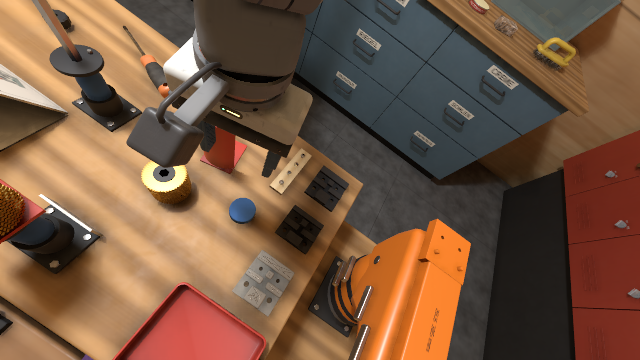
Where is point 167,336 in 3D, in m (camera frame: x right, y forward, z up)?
(-0.203, 0.318, -0.209)

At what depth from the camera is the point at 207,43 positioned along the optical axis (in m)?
0.13

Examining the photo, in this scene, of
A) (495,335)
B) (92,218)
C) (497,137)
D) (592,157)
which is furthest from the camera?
(592,157)

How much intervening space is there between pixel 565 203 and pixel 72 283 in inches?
85.51

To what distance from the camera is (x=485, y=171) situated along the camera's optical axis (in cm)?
201.5

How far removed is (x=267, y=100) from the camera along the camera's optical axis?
0.592 ft

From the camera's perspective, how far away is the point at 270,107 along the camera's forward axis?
0.620 ft

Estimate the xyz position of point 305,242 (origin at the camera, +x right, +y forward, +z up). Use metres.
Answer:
(-0.026, 0.431, -0.113)

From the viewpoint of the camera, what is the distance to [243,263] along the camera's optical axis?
388mm

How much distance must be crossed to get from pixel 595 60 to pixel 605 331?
1331 mm

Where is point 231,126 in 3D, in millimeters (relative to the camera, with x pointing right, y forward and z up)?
(-79, 212, 48)

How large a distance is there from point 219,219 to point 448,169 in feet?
4.99

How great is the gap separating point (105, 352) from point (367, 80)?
145.0 centimetres

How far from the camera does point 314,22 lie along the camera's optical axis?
1297 mm

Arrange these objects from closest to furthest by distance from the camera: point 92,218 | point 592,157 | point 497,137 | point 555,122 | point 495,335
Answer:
point 92,218 → point 497,137 → point 495,335 → point 592,157 → point 555,122

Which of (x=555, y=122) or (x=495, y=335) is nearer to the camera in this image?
(x=495, y=335)

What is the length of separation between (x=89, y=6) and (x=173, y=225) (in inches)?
19.78

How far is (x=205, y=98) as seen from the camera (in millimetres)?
143

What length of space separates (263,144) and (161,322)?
29.5 centimetres

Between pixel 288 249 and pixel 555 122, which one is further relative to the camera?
pixel 555 122

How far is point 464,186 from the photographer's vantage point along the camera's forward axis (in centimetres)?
184.9

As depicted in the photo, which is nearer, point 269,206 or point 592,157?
point 269,206

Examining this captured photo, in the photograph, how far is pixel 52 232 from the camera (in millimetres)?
295
